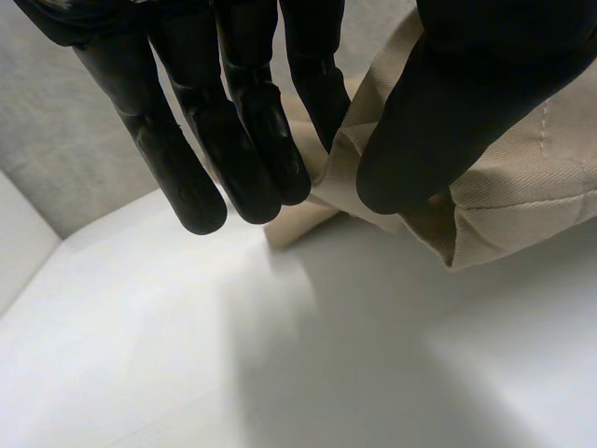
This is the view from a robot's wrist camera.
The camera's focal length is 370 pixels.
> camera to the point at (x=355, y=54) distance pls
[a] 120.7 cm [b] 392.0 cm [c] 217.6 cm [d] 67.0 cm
d
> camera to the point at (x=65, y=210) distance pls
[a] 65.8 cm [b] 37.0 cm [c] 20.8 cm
a
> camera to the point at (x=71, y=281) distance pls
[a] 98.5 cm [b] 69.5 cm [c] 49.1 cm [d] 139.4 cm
c
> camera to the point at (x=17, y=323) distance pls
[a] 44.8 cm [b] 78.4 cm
a
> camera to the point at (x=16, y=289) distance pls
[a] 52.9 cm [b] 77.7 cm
a
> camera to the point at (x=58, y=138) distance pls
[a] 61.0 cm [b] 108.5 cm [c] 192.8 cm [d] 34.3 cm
a
